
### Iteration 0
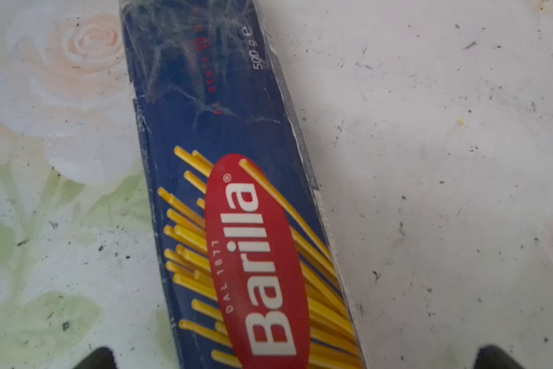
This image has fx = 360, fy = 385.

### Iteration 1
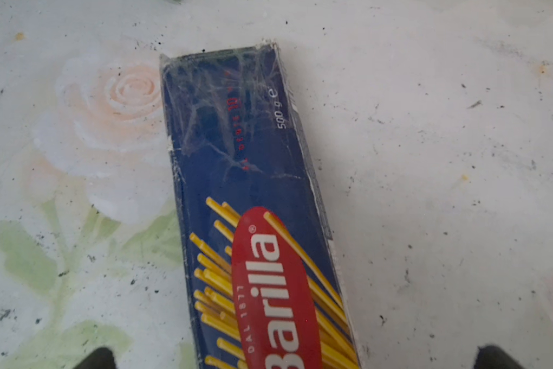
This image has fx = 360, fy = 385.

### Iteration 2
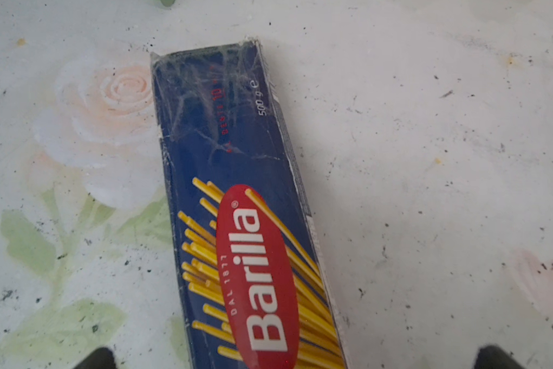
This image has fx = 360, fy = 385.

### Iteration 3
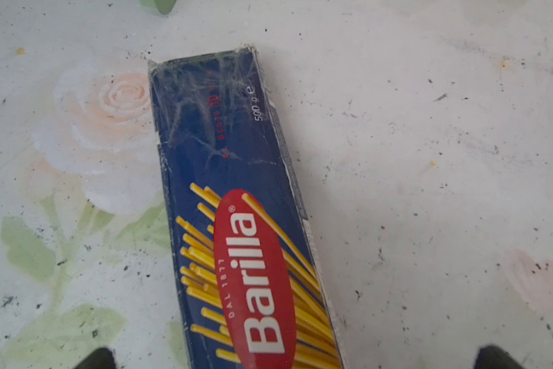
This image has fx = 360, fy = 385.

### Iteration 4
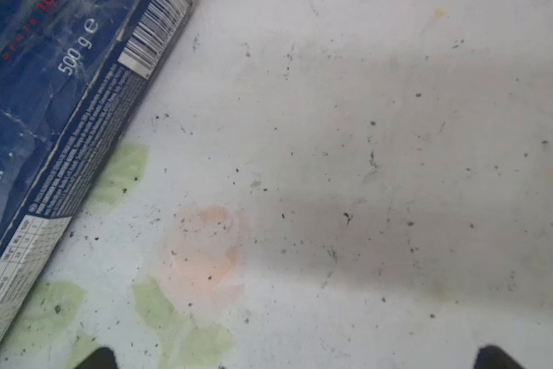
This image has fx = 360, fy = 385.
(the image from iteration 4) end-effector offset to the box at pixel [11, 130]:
Left 11.1 cm, then up 3.2 cm, then forward 7.3 cm
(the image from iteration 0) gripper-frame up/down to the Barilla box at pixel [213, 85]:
Up 4.2 cm
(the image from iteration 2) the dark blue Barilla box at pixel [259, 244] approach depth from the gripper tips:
7.4 cm
